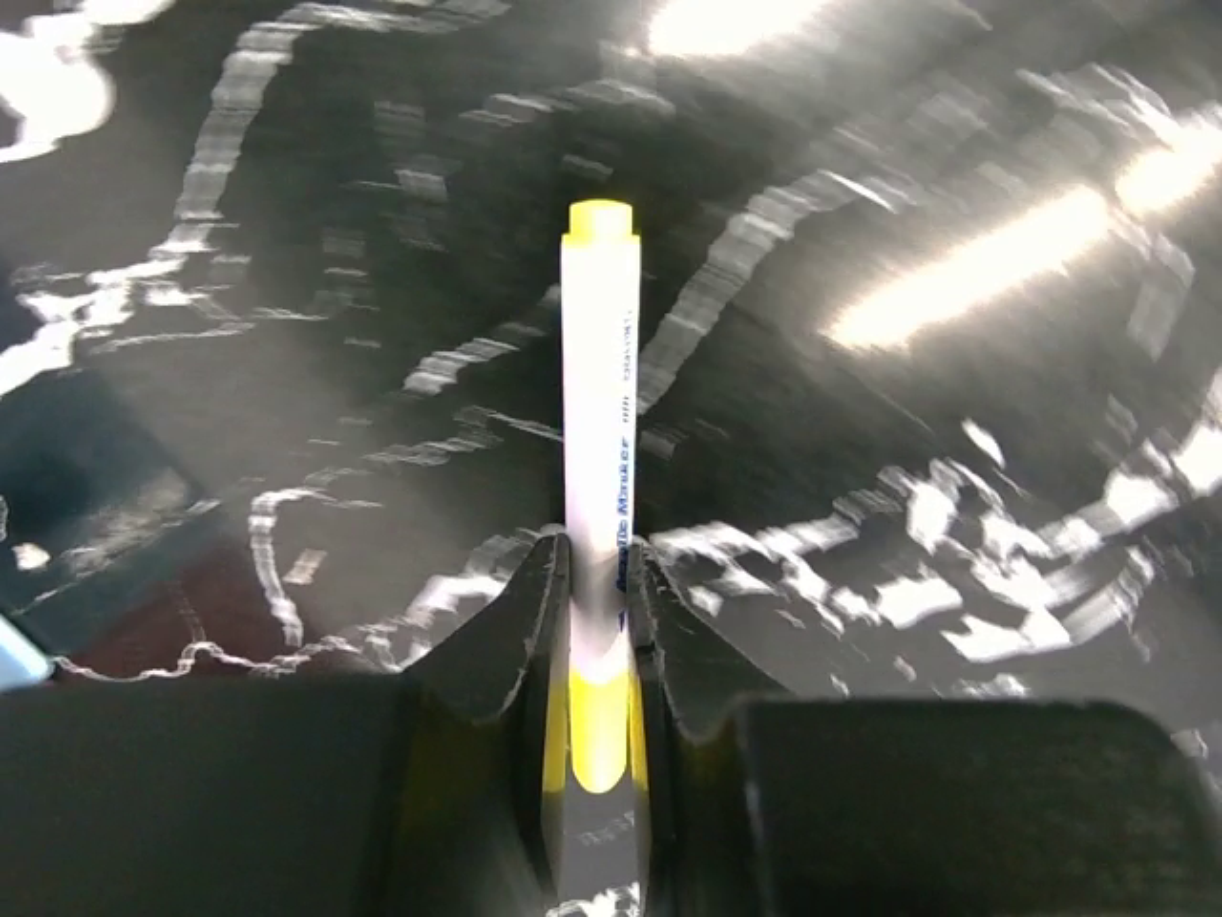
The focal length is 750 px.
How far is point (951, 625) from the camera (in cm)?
15.4
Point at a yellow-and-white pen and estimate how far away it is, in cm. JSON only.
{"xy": [600, 249], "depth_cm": 11.5}
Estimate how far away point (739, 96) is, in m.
0.118
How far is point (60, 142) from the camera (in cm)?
13.0
